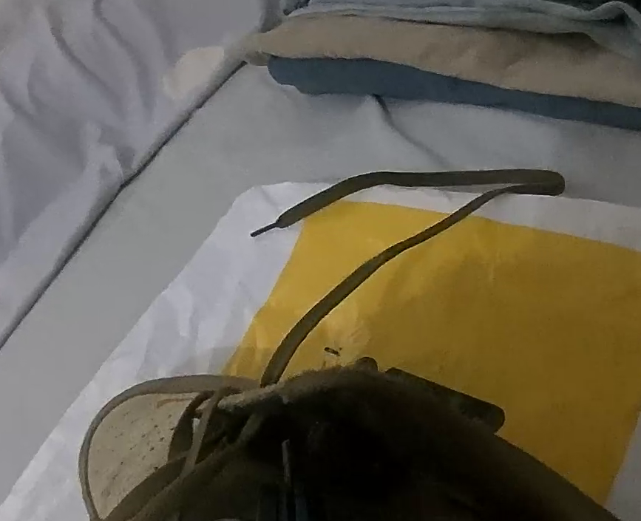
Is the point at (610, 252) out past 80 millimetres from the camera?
Yes

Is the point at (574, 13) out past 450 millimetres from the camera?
No

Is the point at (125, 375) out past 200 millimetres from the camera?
Yes

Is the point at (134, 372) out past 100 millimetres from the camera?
Yes

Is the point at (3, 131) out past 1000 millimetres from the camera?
No

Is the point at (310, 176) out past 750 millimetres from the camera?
No

